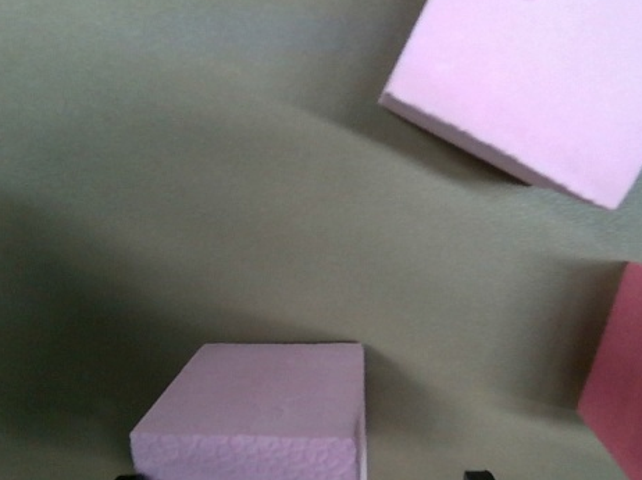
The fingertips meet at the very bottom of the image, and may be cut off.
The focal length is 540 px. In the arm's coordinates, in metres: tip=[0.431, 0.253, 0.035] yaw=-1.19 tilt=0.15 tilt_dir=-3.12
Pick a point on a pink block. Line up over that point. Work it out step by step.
Pink block: pixel (263, 475)
Spot straight below the gripper: (306, 479)
Error right in the image ≈ -0.008 m
Error up in the image ≈ 0.020 m
Image right, in the arm's axes = (cos(yaw), sin(yaw)) = (cos(-1.19), sin(-1.19)) = (0.372, -0.928)
Image up, in the arm's axes = (-sin(yaw), cos(yaw)) = (0.928, 0.372)
Move = error right × image right + error up × image up = -0.008 × (0.372, -0.928) + 0.020 × (0.928, 0.372) = (0.016, 0.015) m
New position = tip + move = (0.431, 0.253) + (0.016, 0.015) = (0.447, 0.268) m
Length of the move = √(0.016² + 0.015²) = 0.022 m
Lined up before moving (within 0.02 m)? 0.022 ≥ 0.02, so no
